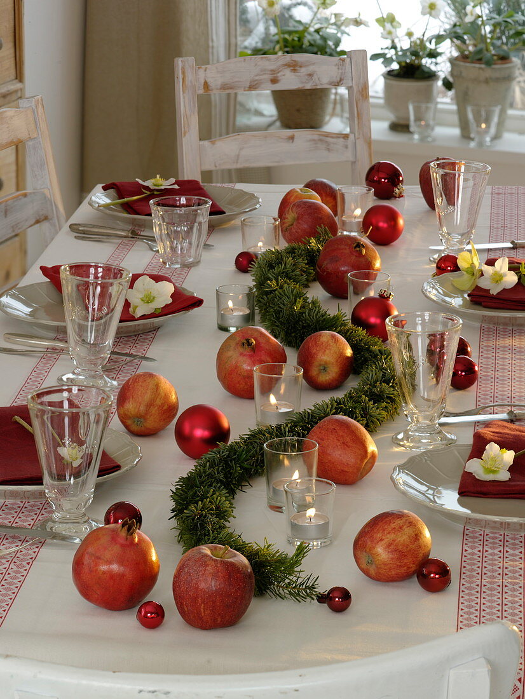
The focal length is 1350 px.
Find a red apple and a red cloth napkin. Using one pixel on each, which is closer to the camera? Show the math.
Red apple: pixel (212, 586), depth ≈ 115.7 cm
Red cloth napkin: pixel (126, 314), depth ≈ 179.0 cm
Depths: 115.7 < 179.0
Closer to the camera: red apple
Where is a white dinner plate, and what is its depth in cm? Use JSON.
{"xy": [220, 196], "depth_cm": 241.3}
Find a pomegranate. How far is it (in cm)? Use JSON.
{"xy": [115, 566], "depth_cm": 119.0}
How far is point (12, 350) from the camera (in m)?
1.714
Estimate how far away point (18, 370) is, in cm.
167.4
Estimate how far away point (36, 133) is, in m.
2.332
